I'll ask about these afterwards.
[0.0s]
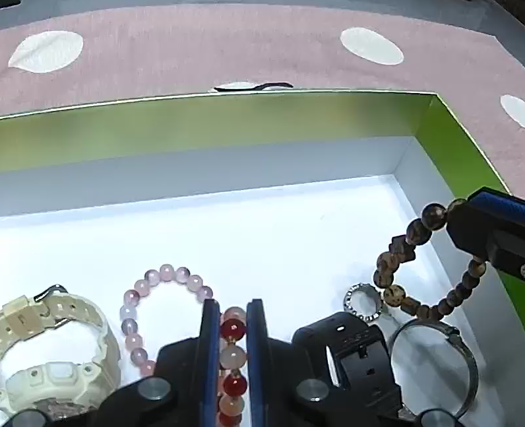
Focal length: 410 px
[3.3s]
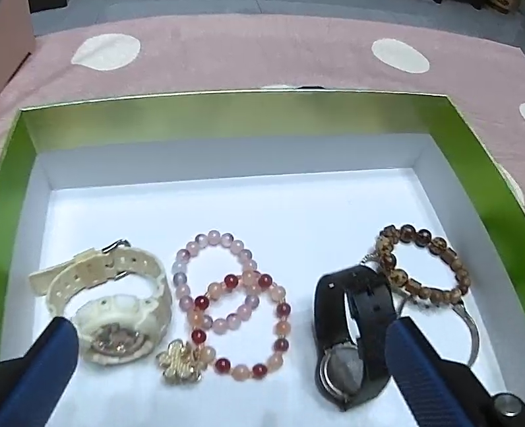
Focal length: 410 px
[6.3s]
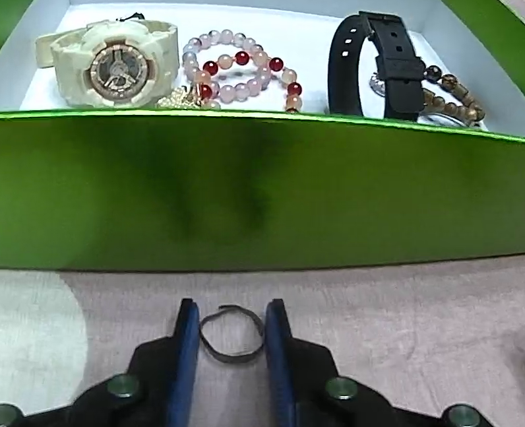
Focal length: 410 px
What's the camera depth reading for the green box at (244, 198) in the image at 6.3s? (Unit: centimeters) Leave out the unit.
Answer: 10.7
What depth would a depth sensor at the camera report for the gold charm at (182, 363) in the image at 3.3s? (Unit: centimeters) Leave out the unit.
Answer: 18.5
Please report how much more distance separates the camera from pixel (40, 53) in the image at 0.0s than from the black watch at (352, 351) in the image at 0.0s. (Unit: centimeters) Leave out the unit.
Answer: 16.8
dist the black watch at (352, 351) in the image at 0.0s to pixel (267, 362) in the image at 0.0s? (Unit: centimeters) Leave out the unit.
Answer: 4.8
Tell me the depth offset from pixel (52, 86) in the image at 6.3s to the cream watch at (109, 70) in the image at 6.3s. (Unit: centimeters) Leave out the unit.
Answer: -2.4
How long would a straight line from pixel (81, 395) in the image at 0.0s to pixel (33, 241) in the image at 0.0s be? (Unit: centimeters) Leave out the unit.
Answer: 10.3
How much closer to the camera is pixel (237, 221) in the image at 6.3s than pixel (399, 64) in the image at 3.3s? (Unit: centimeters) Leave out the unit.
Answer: 29.6
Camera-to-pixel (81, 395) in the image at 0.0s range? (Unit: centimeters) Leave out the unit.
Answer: 12.5
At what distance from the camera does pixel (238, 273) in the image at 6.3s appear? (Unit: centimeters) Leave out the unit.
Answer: 14.3
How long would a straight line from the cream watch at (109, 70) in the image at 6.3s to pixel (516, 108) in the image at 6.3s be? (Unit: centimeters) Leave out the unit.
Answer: 21.9
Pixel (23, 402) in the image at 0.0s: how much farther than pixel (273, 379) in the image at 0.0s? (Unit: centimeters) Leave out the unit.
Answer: 3.0
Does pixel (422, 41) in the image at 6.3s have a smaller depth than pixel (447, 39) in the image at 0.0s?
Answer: Yes
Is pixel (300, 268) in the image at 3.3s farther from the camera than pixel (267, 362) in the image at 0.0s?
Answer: Yes
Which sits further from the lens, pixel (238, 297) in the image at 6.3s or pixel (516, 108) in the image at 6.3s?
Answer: pixel (516, 108) in the image at 6.3s
